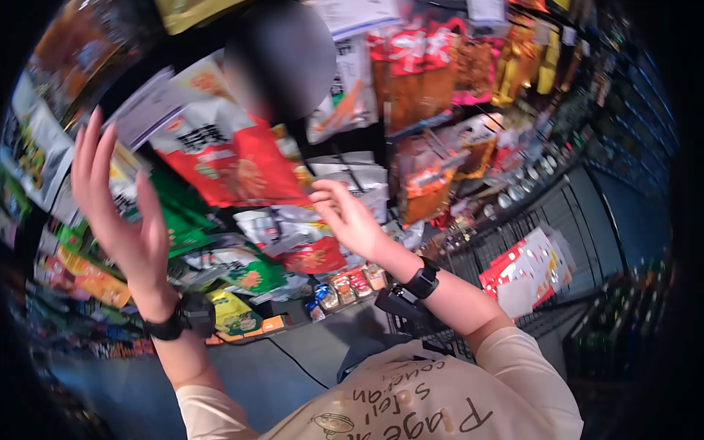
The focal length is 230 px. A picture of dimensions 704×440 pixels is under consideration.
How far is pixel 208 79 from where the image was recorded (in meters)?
0.14

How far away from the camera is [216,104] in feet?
0.54

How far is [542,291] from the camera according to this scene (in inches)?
21.29

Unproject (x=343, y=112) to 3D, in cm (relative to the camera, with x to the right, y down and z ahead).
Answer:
(-1.3, -18.6, 36.4)

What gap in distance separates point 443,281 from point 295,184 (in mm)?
239

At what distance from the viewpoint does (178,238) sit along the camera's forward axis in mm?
295

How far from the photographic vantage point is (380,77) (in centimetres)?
35.3

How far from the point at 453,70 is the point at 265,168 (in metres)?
0.38

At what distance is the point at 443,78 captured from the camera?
0.33 metres

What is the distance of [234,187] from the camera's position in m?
0.31

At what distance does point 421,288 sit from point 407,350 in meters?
0.24

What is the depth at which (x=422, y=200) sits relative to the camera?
0.57 meters

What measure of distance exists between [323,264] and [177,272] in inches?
17.00

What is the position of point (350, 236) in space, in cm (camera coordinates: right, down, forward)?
(-0.1, 2.0, 28.4)

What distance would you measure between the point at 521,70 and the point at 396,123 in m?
0.39

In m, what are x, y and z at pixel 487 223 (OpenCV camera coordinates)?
(0.788, 0.031, 1.143)

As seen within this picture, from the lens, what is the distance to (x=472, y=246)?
3.756ft
